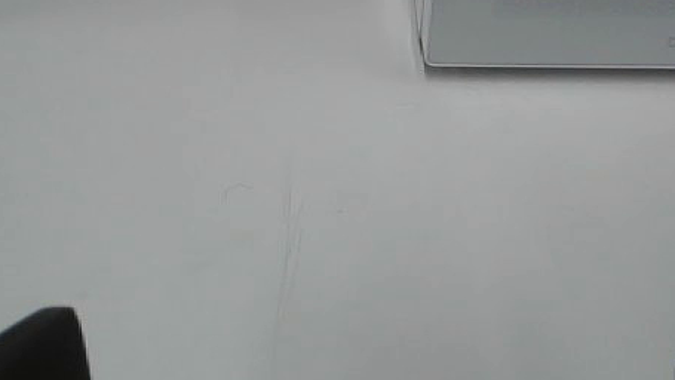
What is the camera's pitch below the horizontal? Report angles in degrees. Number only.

49

